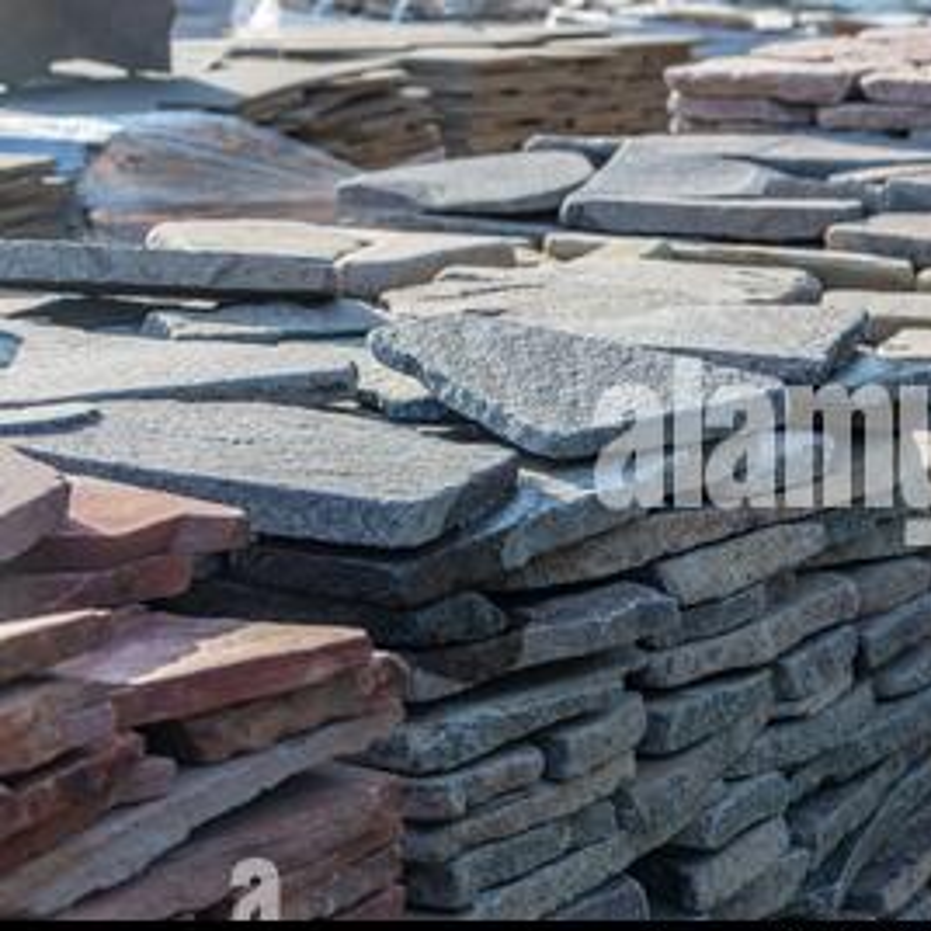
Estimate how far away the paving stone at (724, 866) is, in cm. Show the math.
Endpoints: (642, 880), (790, 832)
Physical span ≈ 23.0 cm
Apparent span = sqrt((790 - 642)^2 + (880 - 832)^2) = 156 px
Focal length ≈ 2550 px
Distance = focal length * physical span / apparent span = 2550 * 23.0 / 156 = 376.0 cm
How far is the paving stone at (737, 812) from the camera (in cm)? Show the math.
Endpoints: (671, 845), (786, 779)
Physical span ≈ 19.8 cm
Apparent span = sqrt((786 - 671)^2 + (845 - 779)^2) = 133 px
Distance = focal length * physical span / apparent span = 2550 * 19.8 / 133 = 379.6 cm
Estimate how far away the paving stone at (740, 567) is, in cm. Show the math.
Endpoints: (662, 587), (825, 534)
Physical span ≈ 25.8 cm
Apparent span = sqrt((825 - 662)^2 + (587 - 534)^2) = 171 px
Distance = focal length * physical span / apparent span = 2550 * 25.8 / 171 = 384.7 cm
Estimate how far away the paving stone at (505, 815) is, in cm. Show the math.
Endpoints: (402, 849), (631, 777)
Physical span ≈ 32.2 cm
Apparent span = sqrt((631 - 402)^2 + (849 - 777)^2) = 240 px
Distance = focal length * physical span / apparent span = 2550 * 32.2 / 240 = 342.1 cm
